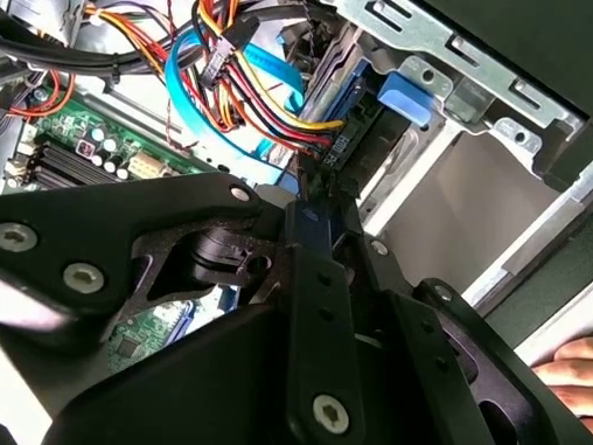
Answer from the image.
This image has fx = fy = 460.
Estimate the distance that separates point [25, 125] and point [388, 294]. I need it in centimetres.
~30.0 cm
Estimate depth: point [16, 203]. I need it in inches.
~3.0 in
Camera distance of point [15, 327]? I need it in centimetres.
~6.6 cm
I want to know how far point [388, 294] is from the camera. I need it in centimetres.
~10.3 cm
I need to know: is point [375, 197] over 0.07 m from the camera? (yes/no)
yes
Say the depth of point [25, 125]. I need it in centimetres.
~30.7 cm
